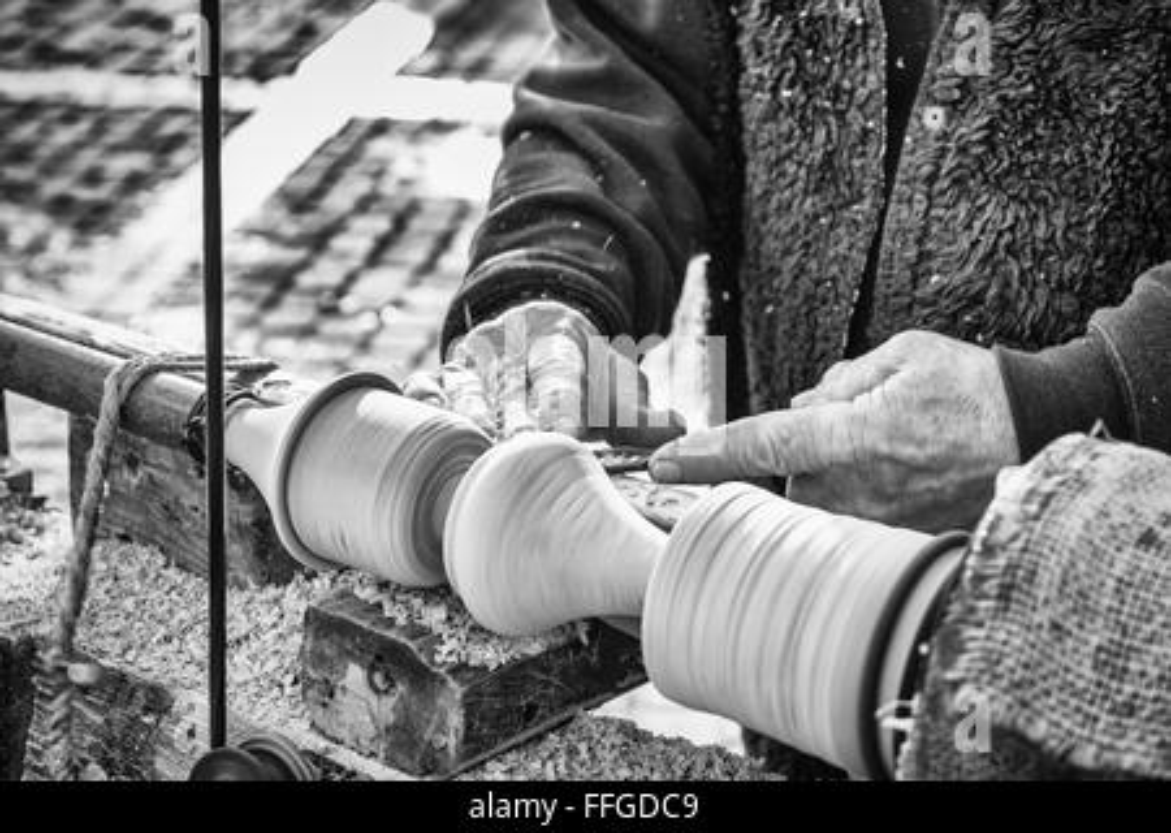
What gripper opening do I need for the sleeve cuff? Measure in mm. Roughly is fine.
Around 59 millimetres across.
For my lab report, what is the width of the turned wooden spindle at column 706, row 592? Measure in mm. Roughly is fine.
93 millimetres, roughly.
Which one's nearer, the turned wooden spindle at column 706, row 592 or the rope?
I'd say the turned wooden spindle.
